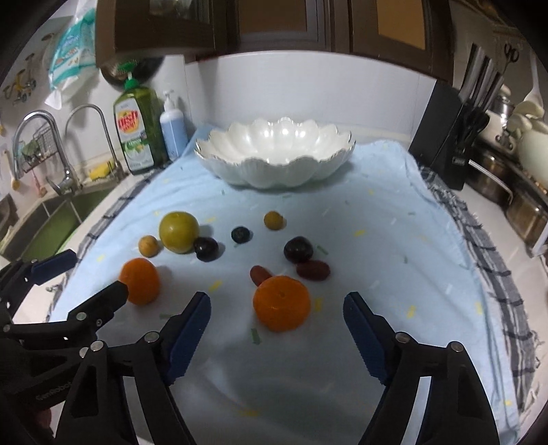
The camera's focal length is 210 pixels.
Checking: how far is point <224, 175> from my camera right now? 28.8 cm.
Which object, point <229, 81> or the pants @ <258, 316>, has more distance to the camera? Not in view.
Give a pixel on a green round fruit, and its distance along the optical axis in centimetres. <179, 232>, 20.6 cm
